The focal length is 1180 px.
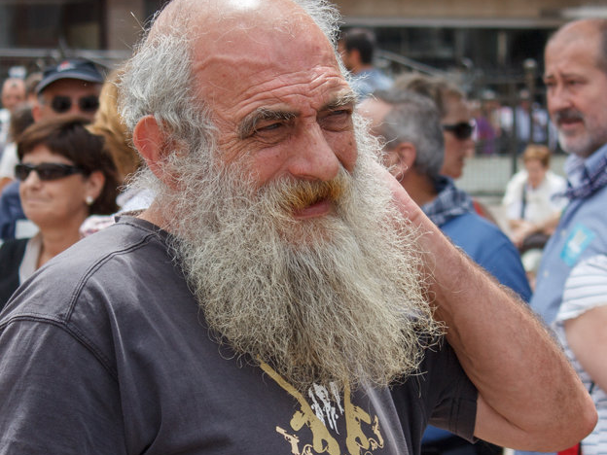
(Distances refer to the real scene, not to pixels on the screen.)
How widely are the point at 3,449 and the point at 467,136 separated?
388 cm

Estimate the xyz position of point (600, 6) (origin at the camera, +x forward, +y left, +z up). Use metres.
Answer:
(22.99, -5.81, 4.33)

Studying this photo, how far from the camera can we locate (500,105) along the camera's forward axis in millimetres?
15732

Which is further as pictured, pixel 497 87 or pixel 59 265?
pixel 497 87

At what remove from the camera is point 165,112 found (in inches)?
71.2

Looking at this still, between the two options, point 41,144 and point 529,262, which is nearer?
point 41,144

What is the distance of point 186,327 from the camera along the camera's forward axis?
1.68 meters

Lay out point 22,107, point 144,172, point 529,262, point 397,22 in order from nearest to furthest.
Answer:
point 144,172 < point 22,107 < point 529,262 < point 397,22

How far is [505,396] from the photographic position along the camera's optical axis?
1991 millimetres

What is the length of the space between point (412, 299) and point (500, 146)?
1388 centimetres

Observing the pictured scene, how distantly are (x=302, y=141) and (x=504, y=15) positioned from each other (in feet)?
72.6

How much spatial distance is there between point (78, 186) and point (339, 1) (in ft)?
64.4

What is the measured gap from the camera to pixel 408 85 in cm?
488

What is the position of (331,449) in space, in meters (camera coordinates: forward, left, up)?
(1.68, -0.04, -0.32)

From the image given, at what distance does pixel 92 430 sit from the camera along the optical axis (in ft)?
5.08

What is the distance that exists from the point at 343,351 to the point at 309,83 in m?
0.41

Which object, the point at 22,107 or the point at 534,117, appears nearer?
the point at 22,107

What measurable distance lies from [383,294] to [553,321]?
1913 mm

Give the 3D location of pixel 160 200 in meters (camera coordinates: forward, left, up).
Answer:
(1.87, 0.22, 0.04)

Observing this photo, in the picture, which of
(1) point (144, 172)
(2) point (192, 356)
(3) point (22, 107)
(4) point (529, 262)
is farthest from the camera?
(4) point (529, 262)

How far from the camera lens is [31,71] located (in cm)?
1717

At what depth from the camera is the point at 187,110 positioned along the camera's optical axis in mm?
1786

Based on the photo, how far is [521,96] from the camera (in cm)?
1521
